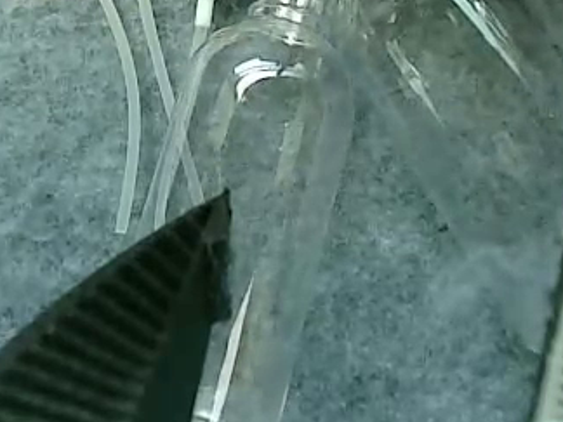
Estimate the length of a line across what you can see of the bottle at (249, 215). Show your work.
True size ≈ 4.7 cm
Edge pixels: (149, 190), (325, 234)
Size in pixels = sqrt((325 - 149)^2 + (234 - 190)^2) = 181 px
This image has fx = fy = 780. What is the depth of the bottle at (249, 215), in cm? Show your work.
Distance from the camera = focal length * true size / size in pixels = 780 * 4.7 / 181 = 20.3 cm
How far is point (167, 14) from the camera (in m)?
0.212
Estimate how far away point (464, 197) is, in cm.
19.8
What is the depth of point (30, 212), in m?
0.206
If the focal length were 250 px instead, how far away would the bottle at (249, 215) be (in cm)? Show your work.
Distance from the camera = focal length * true size / size in pixels = 250 * 4.7 / 181 = 6.5 cm
